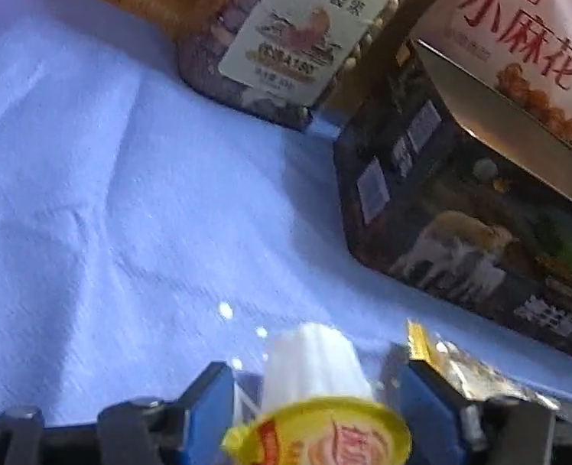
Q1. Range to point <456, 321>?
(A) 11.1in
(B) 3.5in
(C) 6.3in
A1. A

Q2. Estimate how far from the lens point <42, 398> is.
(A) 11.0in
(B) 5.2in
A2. B

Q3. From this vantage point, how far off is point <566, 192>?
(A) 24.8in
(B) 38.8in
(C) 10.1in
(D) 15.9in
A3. C

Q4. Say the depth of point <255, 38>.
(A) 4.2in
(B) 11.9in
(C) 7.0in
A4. B

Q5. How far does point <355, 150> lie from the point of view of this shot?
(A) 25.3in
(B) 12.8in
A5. B

